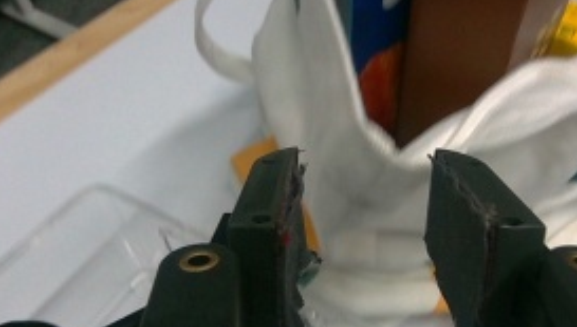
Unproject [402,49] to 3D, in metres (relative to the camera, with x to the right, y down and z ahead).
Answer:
(0.059, -0.059, 0.235)

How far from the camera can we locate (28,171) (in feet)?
1.09

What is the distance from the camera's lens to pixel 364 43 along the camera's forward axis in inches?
8.40

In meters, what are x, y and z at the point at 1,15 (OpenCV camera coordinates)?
(-1.006, -0.520, 1.697)

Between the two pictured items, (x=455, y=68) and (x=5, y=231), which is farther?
(x=5, y=231)

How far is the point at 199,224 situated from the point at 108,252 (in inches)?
2.18

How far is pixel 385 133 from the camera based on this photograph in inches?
10.55

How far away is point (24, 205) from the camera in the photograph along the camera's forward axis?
31.3 cm

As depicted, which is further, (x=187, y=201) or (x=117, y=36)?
(x=117, y=36)

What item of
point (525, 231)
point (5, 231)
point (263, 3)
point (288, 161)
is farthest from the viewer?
point (263, 3)

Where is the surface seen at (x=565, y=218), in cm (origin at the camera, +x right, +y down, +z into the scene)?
(16.0, 3.2, 25.2)

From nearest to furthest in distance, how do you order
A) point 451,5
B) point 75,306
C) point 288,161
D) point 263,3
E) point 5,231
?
point 288,161, point 451,5, point 75,306, point 5,231, point 263,3

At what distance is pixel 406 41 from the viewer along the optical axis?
23.1 centimetres

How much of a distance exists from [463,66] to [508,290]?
16.1 centimetres

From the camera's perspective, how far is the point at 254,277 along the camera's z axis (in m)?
0.08

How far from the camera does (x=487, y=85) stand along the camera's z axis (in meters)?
0.21

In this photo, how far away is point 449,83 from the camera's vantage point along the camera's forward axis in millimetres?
222

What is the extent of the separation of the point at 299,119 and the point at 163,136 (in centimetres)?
17.1

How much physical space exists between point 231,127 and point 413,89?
15.3 centimetres

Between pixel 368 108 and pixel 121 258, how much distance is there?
17.0 centimetres

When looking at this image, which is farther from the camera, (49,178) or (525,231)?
(49,178)

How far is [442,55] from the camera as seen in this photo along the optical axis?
21.6 centimetres
